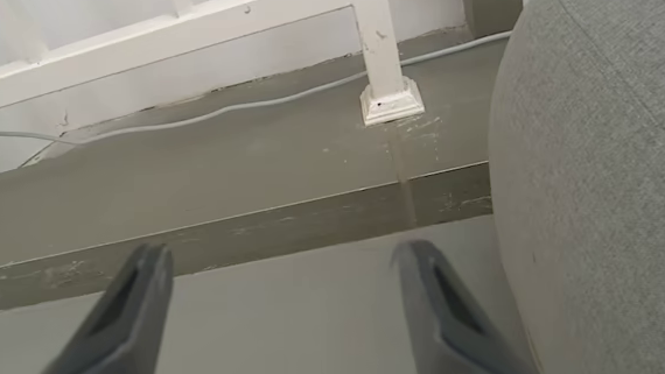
Q1. How far is the spot at column 165, row 49 from where the picture was taken in mm?
A1. Around 640 mm.

Q2. Compared to the spot at column 497, row 147, how much farther from the lens is the spot at column 376, row 143 in mm?
A2. Depth difference is 279 mm.

Q3. I want to know how far the spot at column 497, row 147 is from the spot at column 376, row 143. (Unit: mm)
A3. Somewhere around 286 mm.

Q4. How far into the scene is the spot at column 578, row 147, counting from the camera in mm?
A4. It's about 265 mm away.

